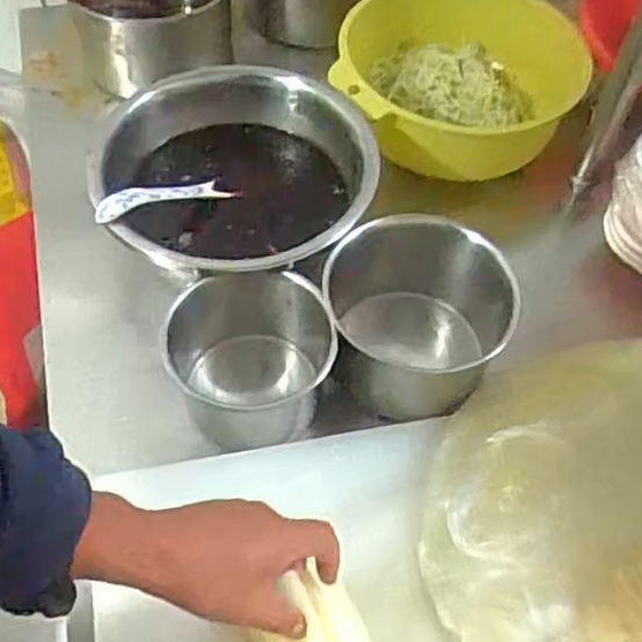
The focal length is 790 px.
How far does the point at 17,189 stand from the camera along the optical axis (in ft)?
3.399

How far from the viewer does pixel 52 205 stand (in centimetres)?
104.2

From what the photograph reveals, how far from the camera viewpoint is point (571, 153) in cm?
82.9

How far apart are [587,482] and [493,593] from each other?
11.6 centimetres

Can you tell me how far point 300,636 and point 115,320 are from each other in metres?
0.447

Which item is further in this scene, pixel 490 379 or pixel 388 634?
pixel 490 379

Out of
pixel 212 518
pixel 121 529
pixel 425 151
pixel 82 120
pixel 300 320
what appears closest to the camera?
pixel 121 529

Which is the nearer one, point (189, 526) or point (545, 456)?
point (189, 526)

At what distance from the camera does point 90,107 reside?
954 mm

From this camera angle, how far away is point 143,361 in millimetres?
823

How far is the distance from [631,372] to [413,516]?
227mm

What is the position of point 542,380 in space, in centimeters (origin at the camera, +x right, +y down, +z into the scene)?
(19.0, 5.1, 67.6)

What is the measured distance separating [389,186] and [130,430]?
1.228 ft

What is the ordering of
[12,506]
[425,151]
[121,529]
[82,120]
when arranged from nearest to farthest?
[12,506] < [121,529] < [425,151] < [82,120]

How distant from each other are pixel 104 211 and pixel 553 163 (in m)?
0.470

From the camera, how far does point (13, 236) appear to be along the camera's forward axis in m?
1.047

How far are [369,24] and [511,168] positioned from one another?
10.25 inches

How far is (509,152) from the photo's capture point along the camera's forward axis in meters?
0.831

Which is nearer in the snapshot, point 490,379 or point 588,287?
point 490,379

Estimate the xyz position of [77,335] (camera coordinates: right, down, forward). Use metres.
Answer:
(-0.275, 0.016, 0.891)

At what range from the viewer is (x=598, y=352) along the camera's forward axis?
0.691 m

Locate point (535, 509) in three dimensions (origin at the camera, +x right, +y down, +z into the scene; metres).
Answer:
(0.155, 0.135, 0.569)

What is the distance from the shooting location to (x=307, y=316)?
681mm
